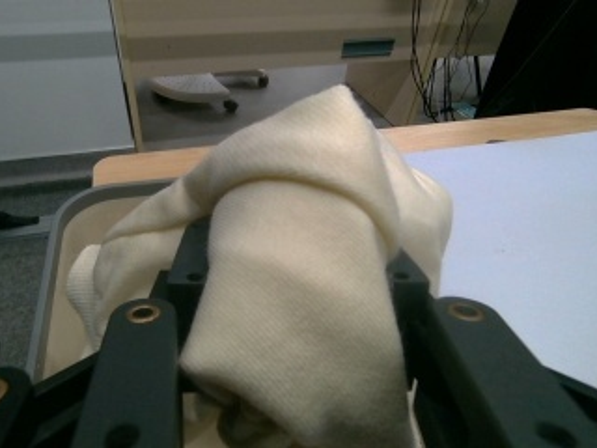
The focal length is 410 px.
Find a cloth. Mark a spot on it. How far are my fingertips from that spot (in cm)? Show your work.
Where the fingertips would meet: pixel (273, 250), depth ~ 11.4 cm
Cloth: pixel (314, 196), depth ~ 8.1 cm
Forward = object depth - fingertip depth = 8.1 - 11.4 = -3.3 cm
Right of the fingertips ~ 0.5 cm
Down from the fingertips ~ -1.3 cm
Straight-line distance = sqrt(forward**2 + right**2 + down**2) = sqrt((-3.3)**2 + 0.5**2 + (-1.3)**2) = 3.6 cm
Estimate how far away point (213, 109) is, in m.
1.943
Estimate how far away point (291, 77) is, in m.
2.260
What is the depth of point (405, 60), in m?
1.741
